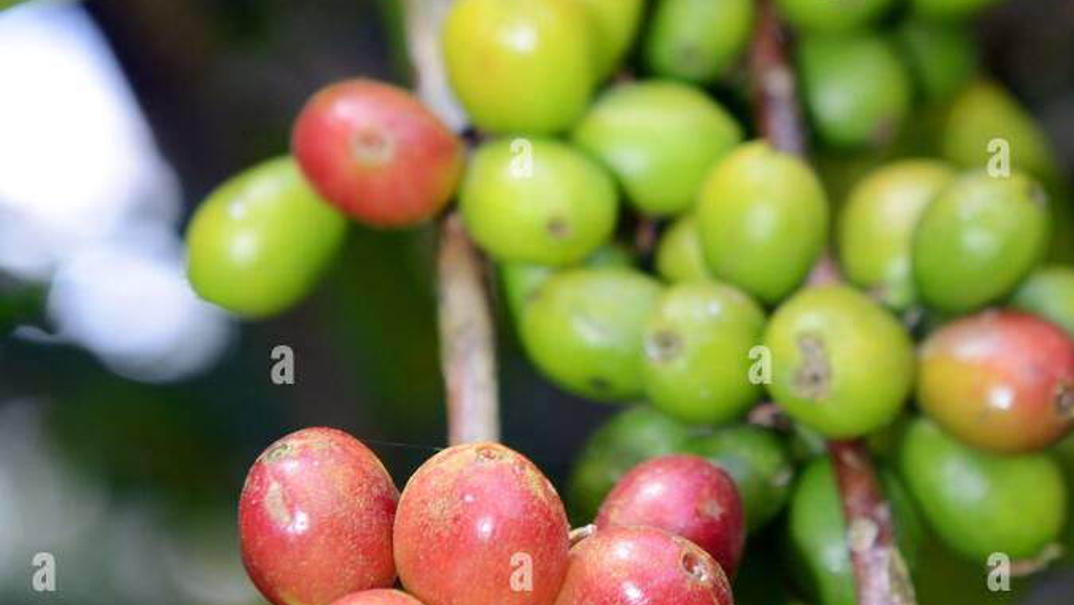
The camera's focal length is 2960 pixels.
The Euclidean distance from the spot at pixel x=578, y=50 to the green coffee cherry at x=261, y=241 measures 35 mm.
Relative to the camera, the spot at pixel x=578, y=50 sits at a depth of 273 mm.
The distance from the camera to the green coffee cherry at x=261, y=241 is 277 mm.
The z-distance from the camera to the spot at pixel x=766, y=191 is 264 mm.
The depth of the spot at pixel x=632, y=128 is 277 mm.
